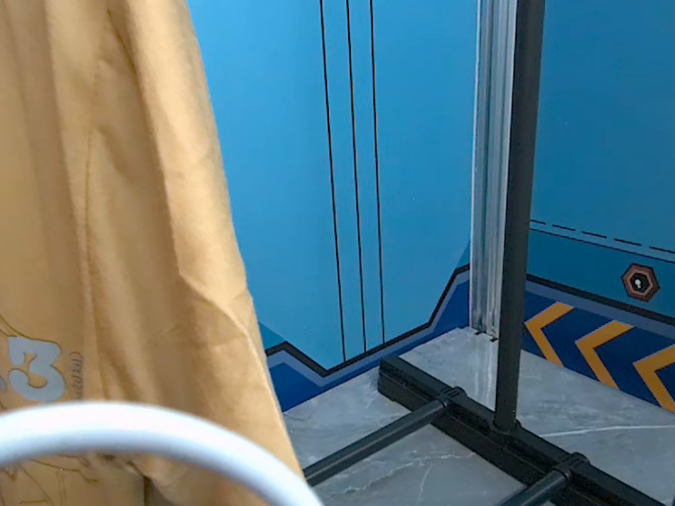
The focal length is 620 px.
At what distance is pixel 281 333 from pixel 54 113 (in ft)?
1.91

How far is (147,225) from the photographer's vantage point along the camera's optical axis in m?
0.18

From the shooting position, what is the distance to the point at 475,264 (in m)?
0.96

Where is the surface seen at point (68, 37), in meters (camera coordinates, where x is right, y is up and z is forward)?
(-0.075, 0.055, 0.173)

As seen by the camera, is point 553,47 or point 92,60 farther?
point 553,47

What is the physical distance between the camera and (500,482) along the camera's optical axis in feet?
2.07

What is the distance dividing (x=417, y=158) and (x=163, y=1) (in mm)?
719

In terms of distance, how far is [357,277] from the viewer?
82.8 cm

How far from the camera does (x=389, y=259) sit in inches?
33.79

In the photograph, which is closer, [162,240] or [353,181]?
[162,240]

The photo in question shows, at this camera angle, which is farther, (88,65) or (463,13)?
(463,13)

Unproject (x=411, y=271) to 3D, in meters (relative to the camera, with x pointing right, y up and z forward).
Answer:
(0.101, -0.029, 0.895)

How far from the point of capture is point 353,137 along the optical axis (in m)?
0.78

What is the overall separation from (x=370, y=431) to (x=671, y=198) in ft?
1.42

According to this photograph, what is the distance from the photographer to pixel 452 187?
0.91 m

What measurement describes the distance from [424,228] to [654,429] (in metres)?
0.37

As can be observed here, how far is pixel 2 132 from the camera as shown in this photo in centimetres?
21.8

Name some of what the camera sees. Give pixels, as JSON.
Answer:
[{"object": "hanger", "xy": [86, 427]}]
